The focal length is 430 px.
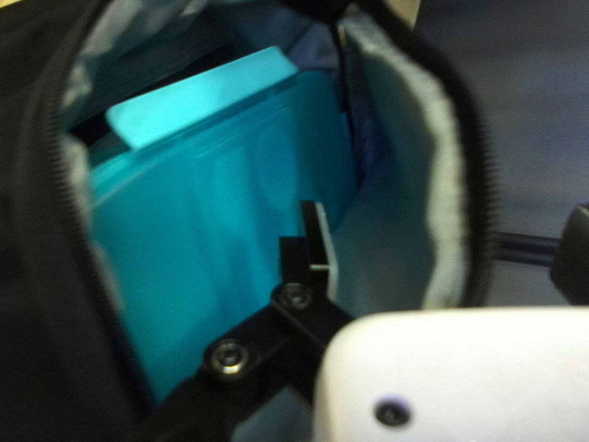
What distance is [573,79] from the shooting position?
693mm

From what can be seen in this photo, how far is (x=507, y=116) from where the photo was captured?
73.0 centimetres

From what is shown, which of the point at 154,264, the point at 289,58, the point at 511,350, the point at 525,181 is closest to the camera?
the point at 511,350

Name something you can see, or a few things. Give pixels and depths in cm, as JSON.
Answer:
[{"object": "lunch box", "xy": [214, 234], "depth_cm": 22.8}]

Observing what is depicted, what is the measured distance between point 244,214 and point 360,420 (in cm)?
18.7

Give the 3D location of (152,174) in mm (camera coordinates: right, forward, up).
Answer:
(-66, 197, 22)

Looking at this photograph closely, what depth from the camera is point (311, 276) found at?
110mm

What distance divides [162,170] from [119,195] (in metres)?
0.03

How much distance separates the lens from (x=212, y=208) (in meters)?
0.23

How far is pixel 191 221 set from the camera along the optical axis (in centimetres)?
21.6

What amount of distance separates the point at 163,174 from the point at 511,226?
0.66 m

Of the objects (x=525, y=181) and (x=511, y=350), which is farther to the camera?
(x=525, y=181)

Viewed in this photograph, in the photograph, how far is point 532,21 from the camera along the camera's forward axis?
0.73m

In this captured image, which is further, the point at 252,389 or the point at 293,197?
the point at 293,197

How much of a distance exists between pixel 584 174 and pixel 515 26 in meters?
0.28

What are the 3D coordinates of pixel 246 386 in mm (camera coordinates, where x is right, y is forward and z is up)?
(-10, 92, -35)

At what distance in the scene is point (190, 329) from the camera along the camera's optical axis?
0.722 feet

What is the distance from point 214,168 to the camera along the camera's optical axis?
0.23 metres
